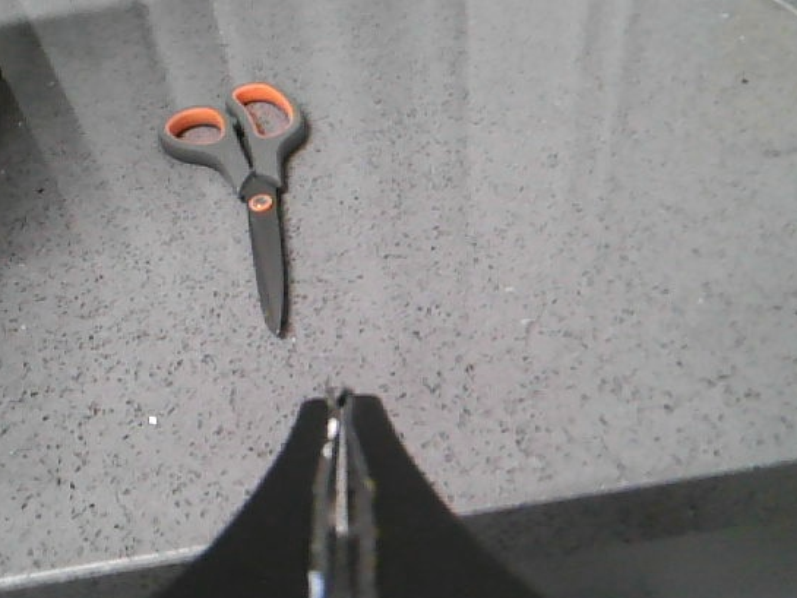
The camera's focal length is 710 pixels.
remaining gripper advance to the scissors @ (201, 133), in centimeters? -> Estimated 31 centimeters.
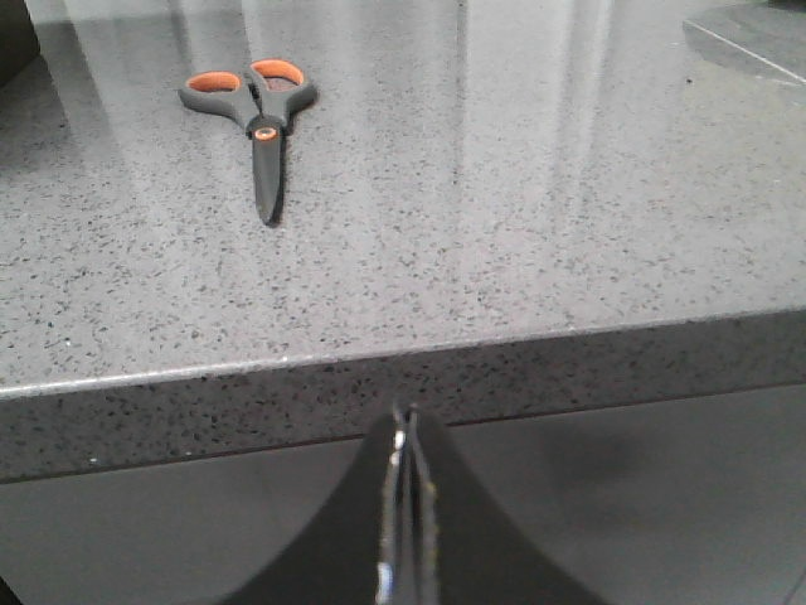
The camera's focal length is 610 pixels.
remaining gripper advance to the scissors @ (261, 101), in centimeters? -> Estimated 29 centimeters.
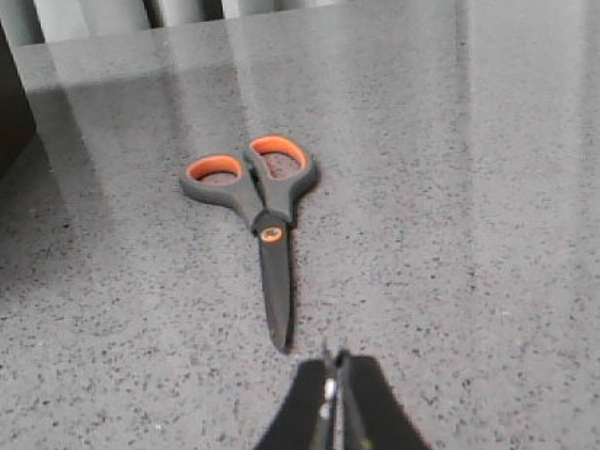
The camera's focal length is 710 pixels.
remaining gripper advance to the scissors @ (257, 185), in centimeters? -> Estimated 30 centimeters.
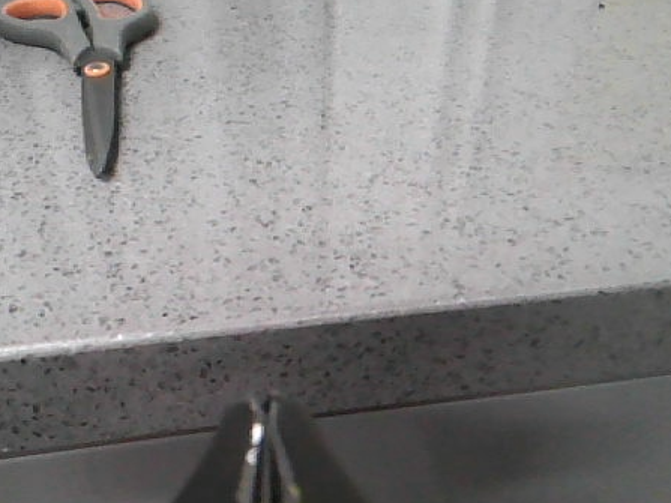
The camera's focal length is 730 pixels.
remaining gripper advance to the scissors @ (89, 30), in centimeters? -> Estimated 29 centimeters.
